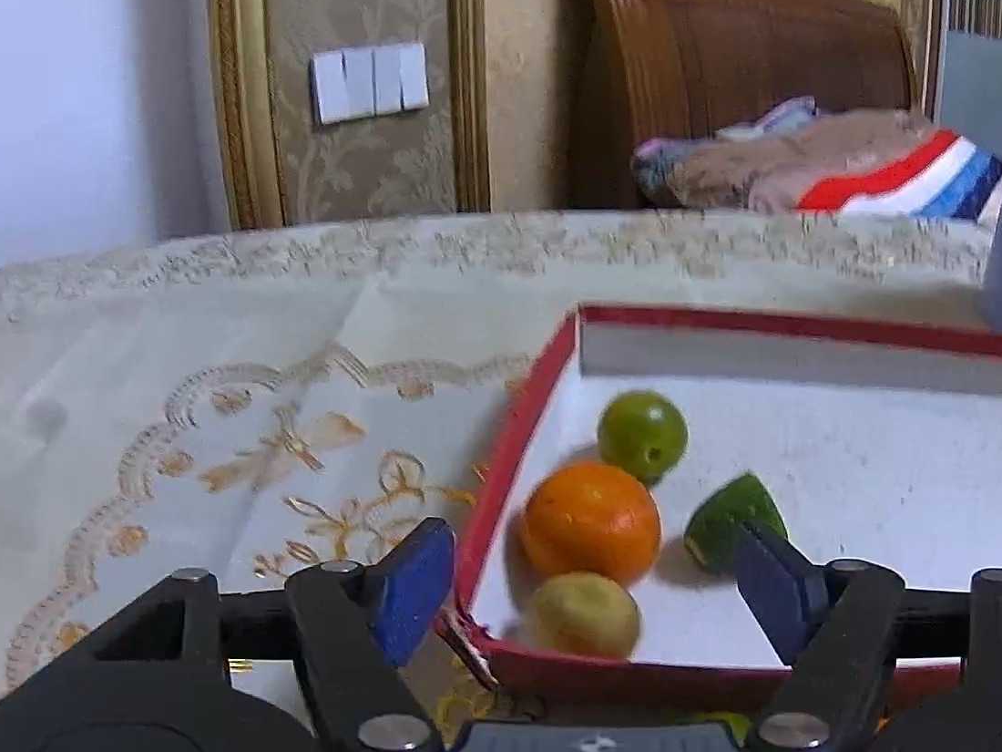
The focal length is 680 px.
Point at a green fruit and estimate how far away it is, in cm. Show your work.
Pixel: (640, 437)
Edge pixels: (603, 410), (681, 456)
Size in pixels = sqrt((681 - 603)^2 + (456 - 410)^2) = 91 px
Actual size: about 3.4 cm
Distance from the camera = focal length * actual size / size in pixels = 680 * 3.4 / 91 = 25.4 cm
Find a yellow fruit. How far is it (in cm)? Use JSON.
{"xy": [586, 613], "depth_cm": 17.2}
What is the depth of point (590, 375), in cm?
32.5
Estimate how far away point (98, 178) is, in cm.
64.6
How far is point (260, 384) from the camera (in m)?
0.32
